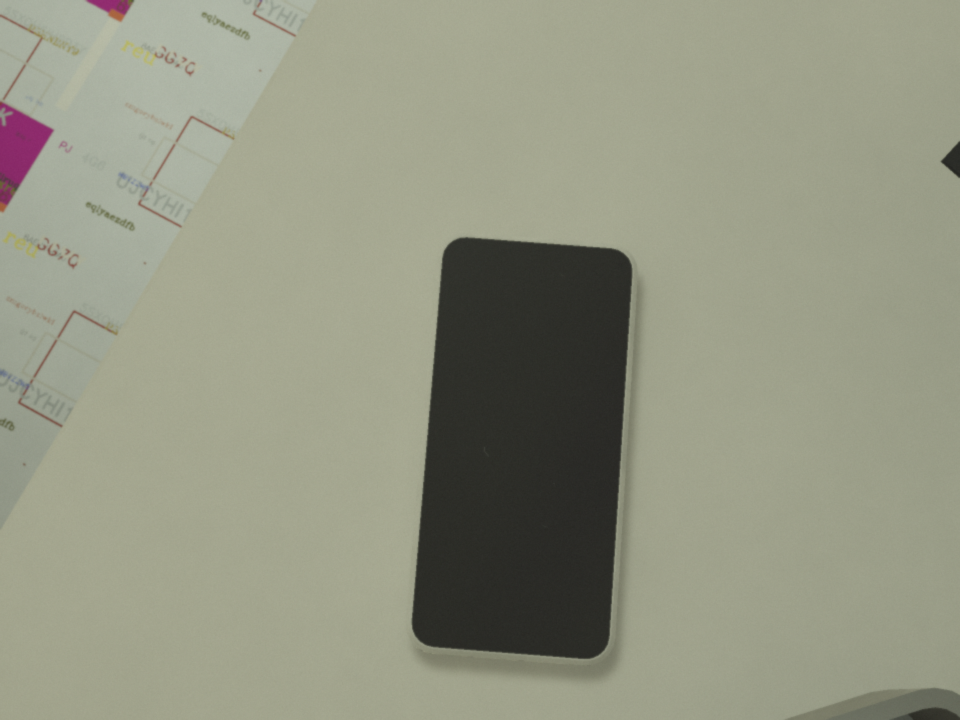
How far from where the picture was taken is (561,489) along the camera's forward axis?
59.6 centimetres

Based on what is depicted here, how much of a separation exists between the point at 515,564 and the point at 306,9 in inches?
32.90

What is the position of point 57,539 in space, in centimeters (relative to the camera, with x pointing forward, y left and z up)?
(60.1, 14.4, -6.1)

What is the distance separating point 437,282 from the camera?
2.004ft

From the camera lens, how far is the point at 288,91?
24.89 inches

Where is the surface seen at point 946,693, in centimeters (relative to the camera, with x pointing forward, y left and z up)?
(52.9, -14.0, -10.0)

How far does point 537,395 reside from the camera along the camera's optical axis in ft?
1.977

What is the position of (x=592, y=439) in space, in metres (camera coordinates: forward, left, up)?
(0.600, -0.038, -0.027)

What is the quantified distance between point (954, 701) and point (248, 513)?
0.782ft

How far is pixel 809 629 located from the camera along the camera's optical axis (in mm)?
596

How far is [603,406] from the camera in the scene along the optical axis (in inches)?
23.70

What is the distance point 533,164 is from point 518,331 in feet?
0.207

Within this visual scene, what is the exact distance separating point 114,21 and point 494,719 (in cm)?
88.7

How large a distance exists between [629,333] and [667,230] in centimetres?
4.2

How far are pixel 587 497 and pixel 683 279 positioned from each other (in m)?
0.086

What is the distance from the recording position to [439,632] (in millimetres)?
587

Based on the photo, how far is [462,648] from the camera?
1.923 feet

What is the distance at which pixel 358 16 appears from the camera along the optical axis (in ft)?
2.092
